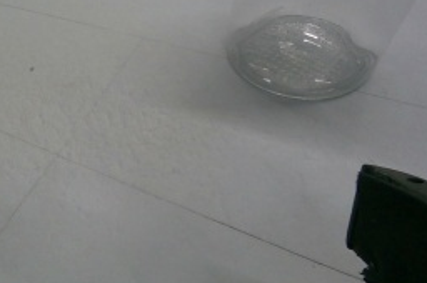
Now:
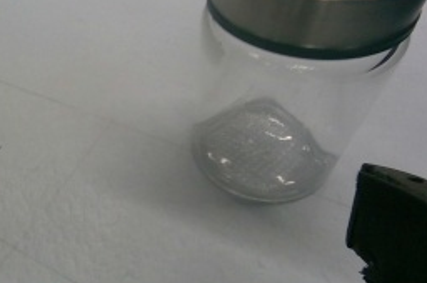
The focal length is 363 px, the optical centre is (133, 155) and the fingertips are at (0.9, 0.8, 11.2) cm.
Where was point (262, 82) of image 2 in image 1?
out of view
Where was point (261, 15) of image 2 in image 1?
out of view
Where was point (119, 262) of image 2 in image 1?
[163, 161]
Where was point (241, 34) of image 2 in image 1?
out of view
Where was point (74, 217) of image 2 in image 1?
[114, 125]
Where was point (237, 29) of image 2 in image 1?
out of view
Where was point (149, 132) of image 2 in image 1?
[183, 45]
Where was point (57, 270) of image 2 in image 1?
[102, 172]
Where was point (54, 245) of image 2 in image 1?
[96, 150]
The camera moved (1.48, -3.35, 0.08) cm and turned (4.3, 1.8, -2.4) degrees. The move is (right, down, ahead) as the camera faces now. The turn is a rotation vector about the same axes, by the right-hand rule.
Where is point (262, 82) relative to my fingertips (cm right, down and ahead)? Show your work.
Match in image 1: out of view, so can't triangulate
Depth by eye ≈ 18.9 cm
Right of the camera = (x - centre x) · depth / focal length = (262 - 133) · 18.9 / 363 = 6.7 cm
Down from the camera = (y - centre y) · depth / focal length = (82 - 155) · 18.9 / 363 = -3.8 cm
Offset = (right, down, depth) - fingertips = (6.7, -3.8, 18.9) - (0.9, 0.8, 11.2) = (5.8, -4.6, 7.7) cm
If I closed now, would that point be between the fingertips? no
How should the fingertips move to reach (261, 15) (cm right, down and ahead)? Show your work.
Match in image 1: out of view, so can't triangulate
Depth by eye ≈ 11.8 cm
Right of the camera = (x - centre x) · depth / focal length = (261 - 133) · 11.8 / 363 = 4.2 cm
Down from the camera = (y - centre y) · depth / focal length = (15 - 155) · 11.8 / 363 = -4.6 cm
Offset = (right, down, depth) - fingertips = (4.2, -4.6, 11.8) - (0.9, 0.8, 11.2) = (3.3, -5.4, 0.6) cm
If I closed now, would that point be between the fingertips? no
